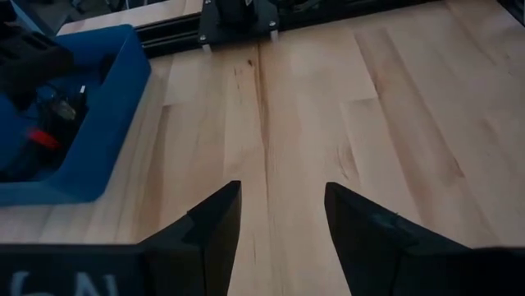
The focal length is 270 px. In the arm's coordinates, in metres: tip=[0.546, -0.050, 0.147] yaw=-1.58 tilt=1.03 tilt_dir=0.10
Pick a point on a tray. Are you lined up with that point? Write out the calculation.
Tray: pixel (98, 141)
Spot straight below the gripper: (311, 279)
Error right in the picture: about -0.223 m
Error up in the picture: about 0.145 m
Picture right, in the arm's axes = (cos(yaw), sin(yaw)) = (cos(-1.58), sin(-1.58)) = (-0.009, -1.000)
Picture up, in the arm's axes = (-sin(yaw), cos(yaw)) = (1.000, -0.009)
Move = error right * picture right + error up * picture up = -0.223 * (-0.009, -1.000) + 0.145 * (1.000, -0.009) = (0.147, 0.222) m
Target = tip + move = (0.546, -0.050) + (0.147, 0.222) = (0.693, 0.172) m
Length of the move = sqrt(0.147^2 + 0.222^2) = 0.266 m
Lined up (within 0.02 m)? 0.266 >= 0.02, so no
